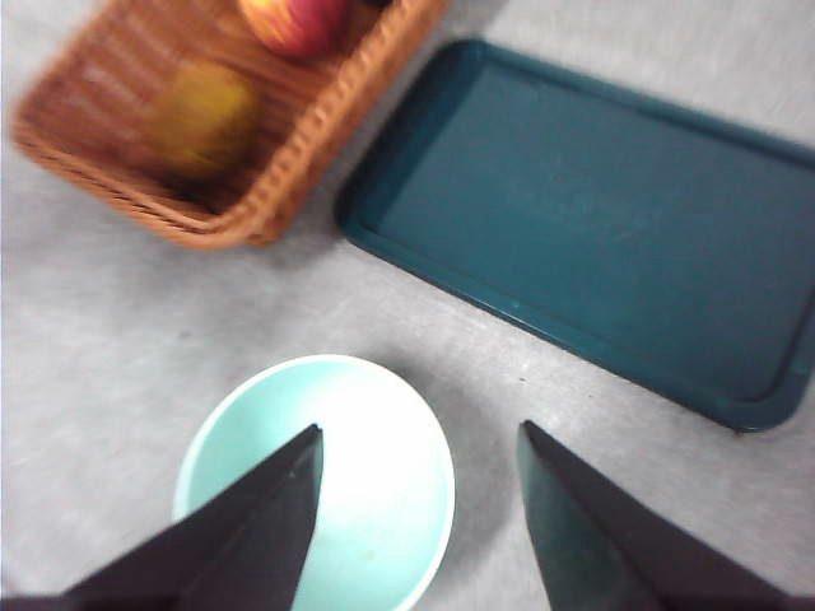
**Question:** tcp to the dark teal flat plate at (586,215) along the approach axis, how far
[A] 7.3cm
[B] 21.6cm
[C] 12.6cm
[D] 37.3cm
**Answer:** [B]

**Question:** remaining gripper advance to the yellowish fruit at (205,116)?
[A] 24.7cm
[B] 5.4cm
[C] 11.6cm
[D] 52.8cm
**Answer:** [A]

**Question:** Shift needed to aim at the yellowish fruit at (205,116), excluding any forward motion?
[A] left by 12.3cm, down by 5.3cm
[B] right by 12.3cm, down by 5.3cm
[C] left by 12.3cm, up by 5.3cm
[D] right by 12.3cm, up by 5.3cm
**Answer:** [C]

**Question:** Alignment to the wicker basket at (121,154), two components please: lateral and vertical.
[A] left by 19.8cm, down by 2.6cm
[B] right by 19.8cm, down by 2.6cm
[C] left by 19.8cm, up by 2.6cm
[D] right by 19.8cm, up by 2.6cm
**Answer:** [C]

**Question:** I need the approach-axis distance from the fingertips to the bowl at (378,490).
[A] 3.8cm
[B] 13.2cm
[C] 7.1cm
**Answer:** [B]

**Question:** How far must I push the gripper forward so the fingertips line up with the wicker basket at (121,154)?
[A] 194.0cm
[B] 103.2cm
[C] 54.9cm
[D] 29.2cm
**Answer:** [D]

